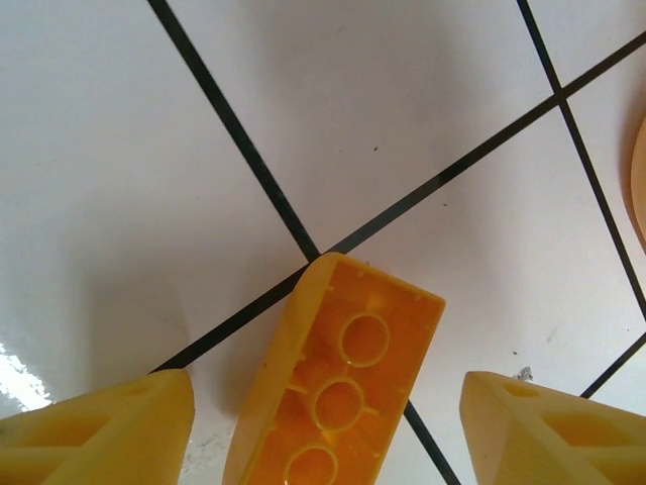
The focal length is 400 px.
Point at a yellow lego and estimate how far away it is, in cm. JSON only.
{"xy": [324, 406], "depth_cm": 8.3}
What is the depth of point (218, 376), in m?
0.103
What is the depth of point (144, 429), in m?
0.071
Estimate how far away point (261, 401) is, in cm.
9.1
